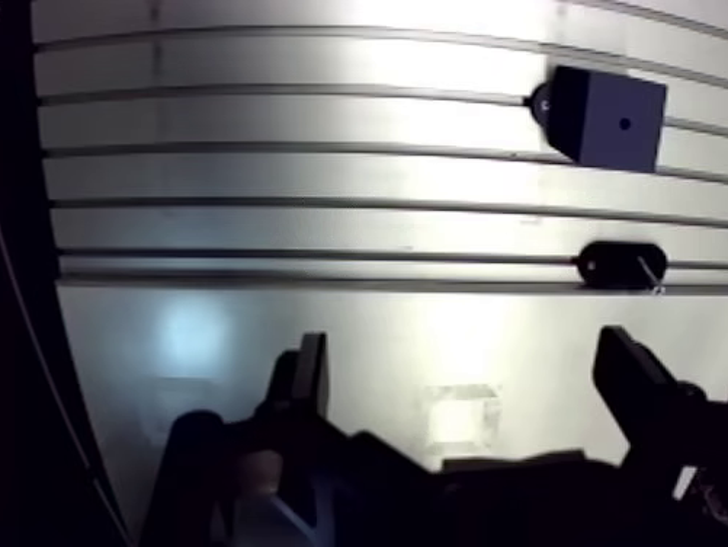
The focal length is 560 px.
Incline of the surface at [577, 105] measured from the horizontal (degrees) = 83
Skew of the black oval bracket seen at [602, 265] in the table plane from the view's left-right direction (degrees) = 0
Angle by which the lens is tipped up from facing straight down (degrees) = 23
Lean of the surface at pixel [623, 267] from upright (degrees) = 66
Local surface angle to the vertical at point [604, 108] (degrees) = 88
